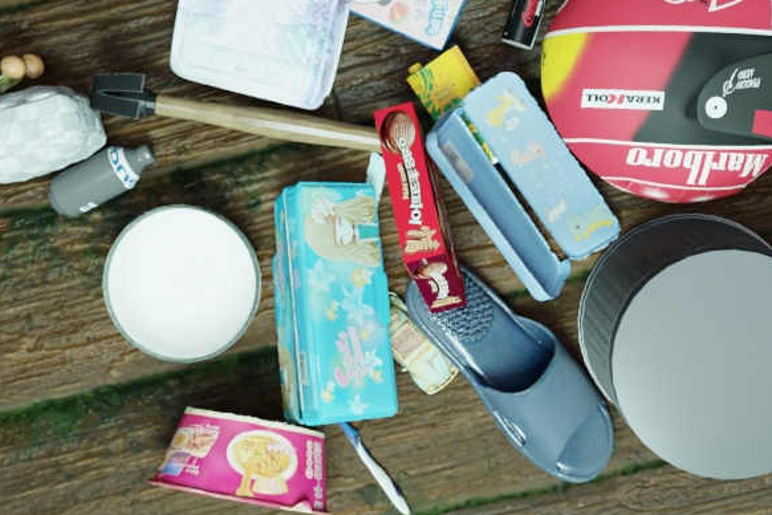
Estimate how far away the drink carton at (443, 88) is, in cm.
118.9
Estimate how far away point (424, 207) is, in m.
1.105
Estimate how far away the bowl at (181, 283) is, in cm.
120.3
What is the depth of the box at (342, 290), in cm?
119.0
